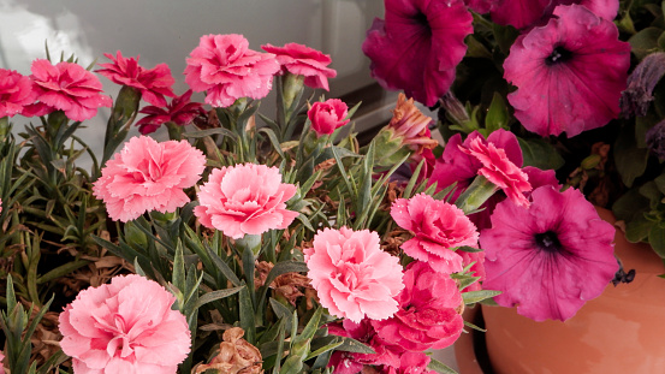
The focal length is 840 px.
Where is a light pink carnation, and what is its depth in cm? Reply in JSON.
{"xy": [148, 177], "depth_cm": 33.7}
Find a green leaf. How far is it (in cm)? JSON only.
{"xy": [540, 154], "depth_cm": 49.4}
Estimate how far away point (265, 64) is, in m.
0.402
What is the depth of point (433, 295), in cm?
35.6
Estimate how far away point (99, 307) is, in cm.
30.6
